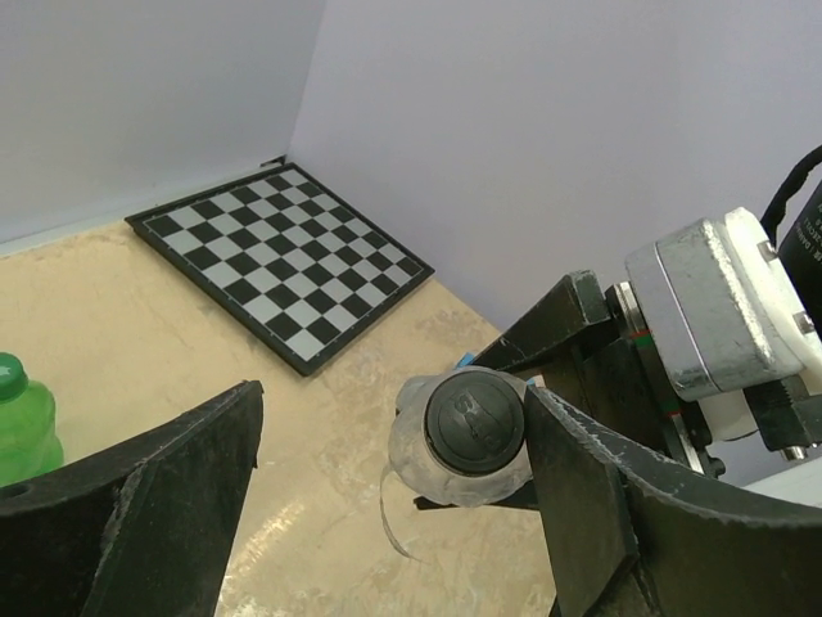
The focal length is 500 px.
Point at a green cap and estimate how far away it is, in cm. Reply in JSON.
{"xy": [13, 375], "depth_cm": 32.2}
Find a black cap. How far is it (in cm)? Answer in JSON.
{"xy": [475, 418], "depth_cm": 14.2}
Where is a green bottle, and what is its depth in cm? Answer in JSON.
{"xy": [30, 444], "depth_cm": 35.2}
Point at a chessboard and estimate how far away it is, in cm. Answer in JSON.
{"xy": [303, 270], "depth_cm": 69.4}
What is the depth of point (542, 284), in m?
0.763
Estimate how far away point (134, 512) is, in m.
0.080
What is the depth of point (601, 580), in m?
0.087
